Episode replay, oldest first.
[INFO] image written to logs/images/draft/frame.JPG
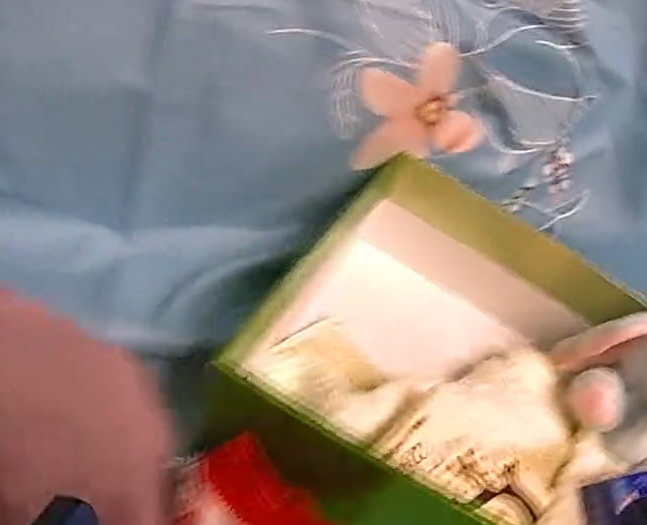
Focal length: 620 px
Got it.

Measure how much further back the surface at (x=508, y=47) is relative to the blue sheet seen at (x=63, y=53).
The front-to-back separation from the blue sheet seen at (x=63, y=53) back to the surface at (x=508, y=47) is 0.05 m.
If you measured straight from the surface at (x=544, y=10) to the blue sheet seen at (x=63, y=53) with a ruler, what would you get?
Going straight from the surface at (x=544, y=10) to the blue sheet seen at (x=63, y=53) covers 0.26 m.
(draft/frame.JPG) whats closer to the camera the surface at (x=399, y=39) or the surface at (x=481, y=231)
Looking at the surface at (x=399, y=39) and the surface at (x=481, y=231), the camera sits closer to the surface at (x=399, y=39).
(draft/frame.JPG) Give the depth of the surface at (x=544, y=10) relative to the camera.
In camera coordinates, the surface at (x=544, y=10) has a depth of 0.32 m.
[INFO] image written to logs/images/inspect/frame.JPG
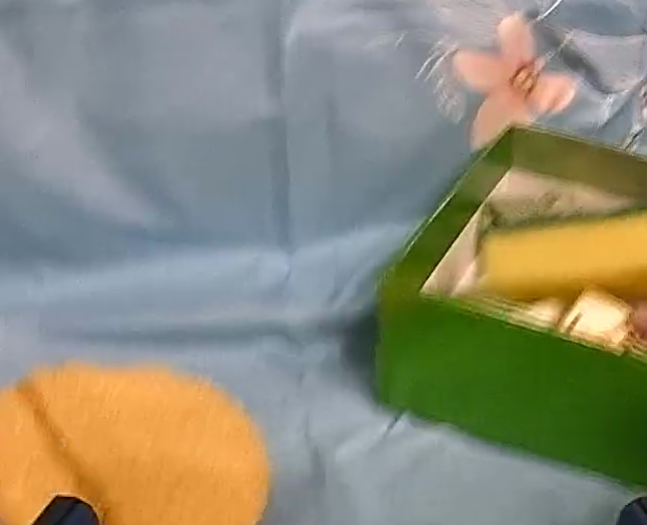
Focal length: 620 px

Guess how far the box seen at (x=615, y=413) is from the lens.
From the lens, the box seen at (x=615, y=413) is about 0.21 m away.
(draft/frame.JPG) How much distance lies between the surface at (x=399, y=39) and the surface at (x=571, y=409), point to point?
The Euclidean distance from the surface at (x=399, y=39) to the surface at (x=571, y=409) measures 0.22 m.
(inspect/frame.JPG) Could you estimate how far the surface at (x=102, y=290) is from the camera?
The surface at (x=102, y=290) lies at roughly 0.38 m from the camera.
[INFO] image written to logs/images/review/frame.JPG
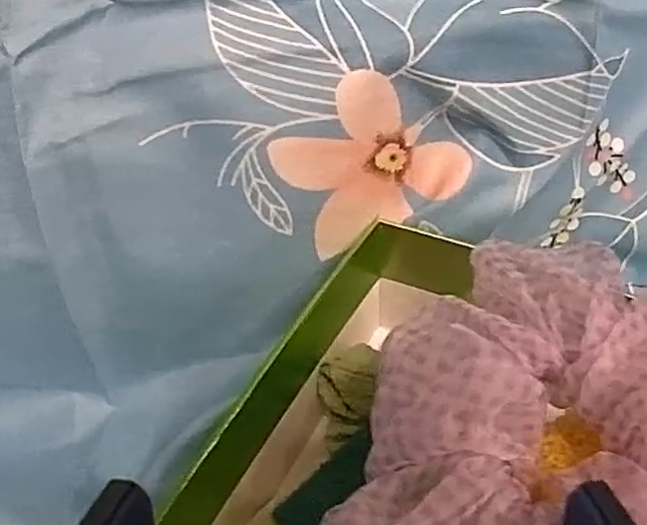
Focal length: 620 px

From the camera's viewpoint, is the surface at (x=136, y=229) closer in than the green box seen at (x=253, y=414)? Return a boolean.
False
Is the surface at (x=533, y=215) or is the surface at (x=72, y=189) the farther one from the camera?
Comparing how far the surface at (x=533, y=215) and the surface at (x=72, y=189) are from the camera, the farther is the surface at (x=533, y=215).
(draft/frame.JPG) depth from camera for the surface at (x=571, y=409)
The range from the camera to the surface at (x=571, y=409) is 0.31 m.
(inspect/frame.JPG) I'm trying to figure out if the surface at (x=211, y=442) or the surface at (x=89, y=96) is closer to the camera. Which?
Comparing how far the surface at (x=211, y=442) and the surface at (x=89, y=96) are from the camera, the nearer is the surface at (x=211, y=442).
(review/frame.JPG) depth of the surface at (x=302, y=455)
Measured from the camera, the surface at (x=302, y=455) is 0.25 m away.
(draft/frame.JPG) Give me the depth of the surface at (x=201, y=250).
As far as I can tell, the surface at (x=201, y=250) is 0.35 m from the camera.
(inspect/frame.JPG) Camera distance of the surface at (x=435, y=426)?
The surface at (x=435, y=426) appears at a camera distance of 0.27 m.
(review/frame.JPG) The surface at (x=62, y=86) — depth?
The camera is separated from the surface at (x=62, y=86) by 0.23 m.
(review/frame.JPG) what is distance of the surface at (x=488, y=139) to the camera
Looking through the camera, the surface at (x=488, y=139) is about 0.26 m away.
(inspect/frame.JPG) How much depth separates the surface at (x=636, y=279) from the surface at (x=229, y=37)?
Behind the surface at (x=636, y=279), at a greater camera distance, sits the surface at (x=229, y=37), by 0.10 m.
